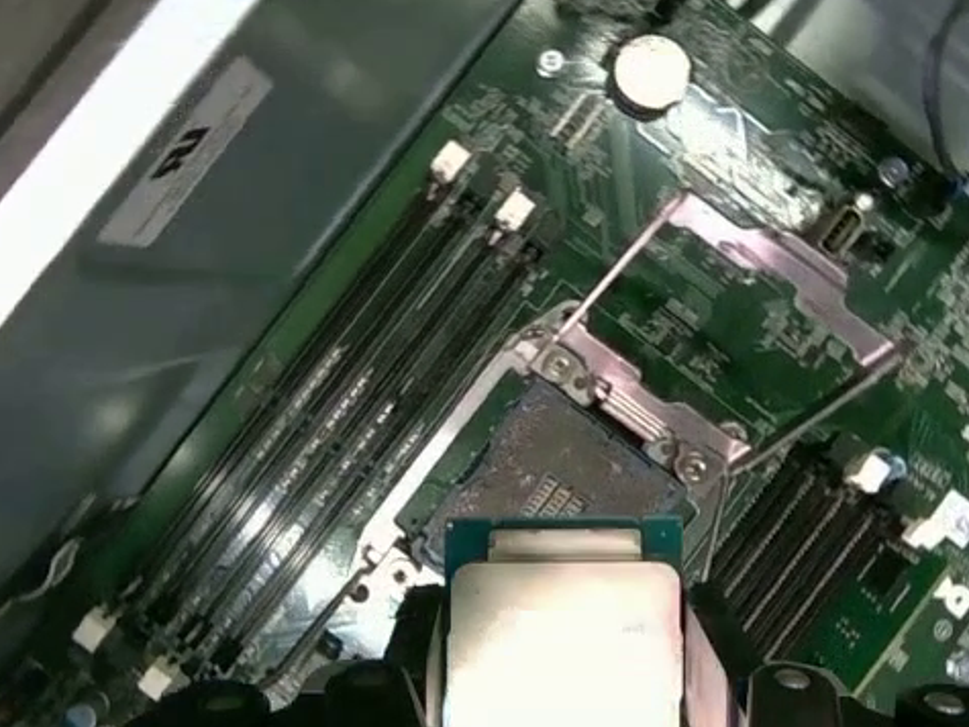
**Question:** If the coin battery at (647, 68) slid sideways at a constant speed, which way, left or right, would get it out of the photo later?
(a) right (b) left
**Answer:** (b) left

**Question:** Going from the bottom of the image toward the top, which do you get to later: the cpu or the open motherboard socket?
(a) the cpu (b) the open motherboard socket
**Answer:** (b) the open motherboard socket

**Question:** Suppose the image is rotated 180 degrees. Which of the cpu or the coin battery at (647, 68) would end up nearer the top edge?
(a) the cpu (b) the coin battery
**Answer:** (a) the cpu

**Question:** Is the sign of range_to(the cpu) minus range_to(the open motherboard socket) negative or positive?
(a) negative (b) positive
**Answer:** (a) negative

